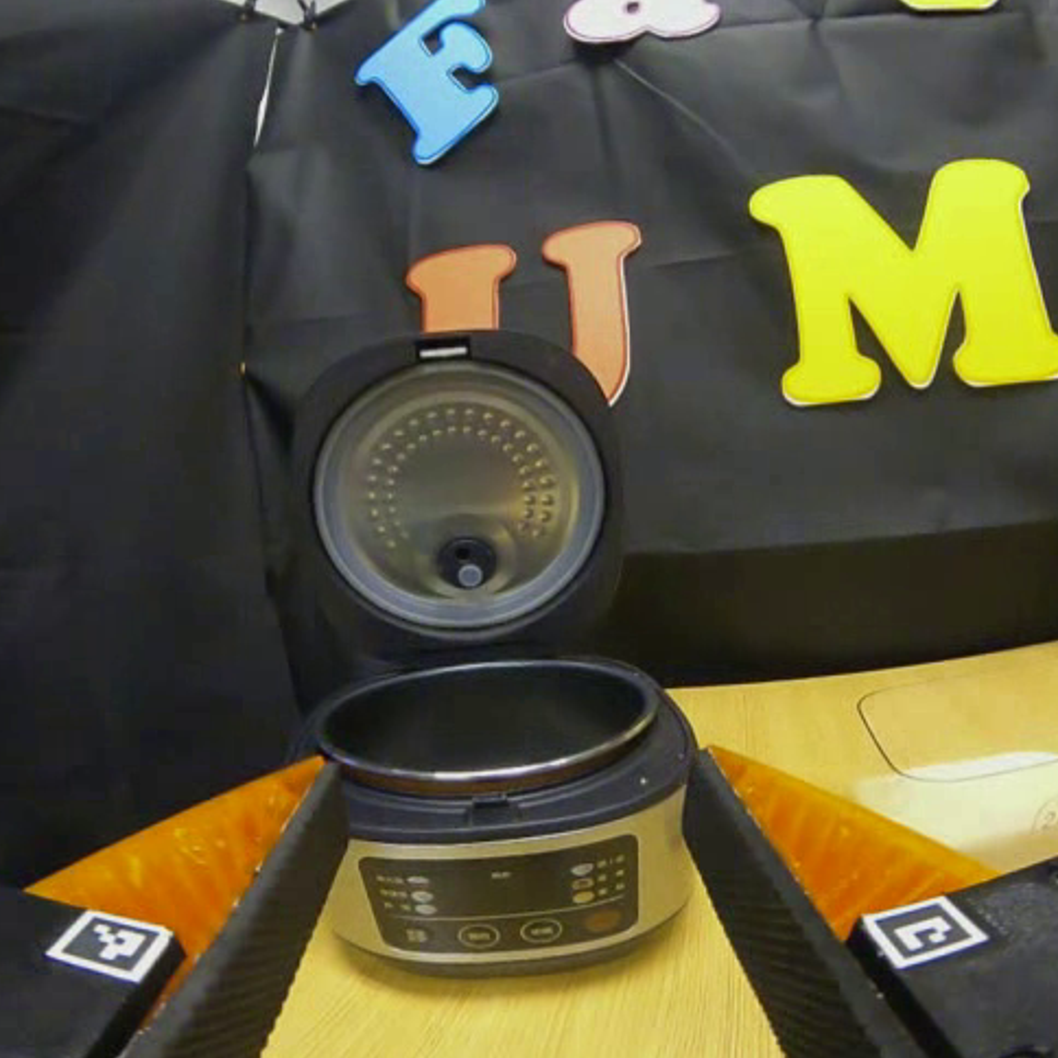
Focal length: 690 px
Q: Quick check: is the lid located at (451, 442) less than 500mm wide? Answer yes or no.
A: Yes.
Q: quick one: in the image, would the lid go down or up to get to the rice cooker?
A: Down.
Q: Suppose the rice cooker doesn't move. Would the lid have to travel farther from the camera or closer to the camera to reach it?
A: Closer.
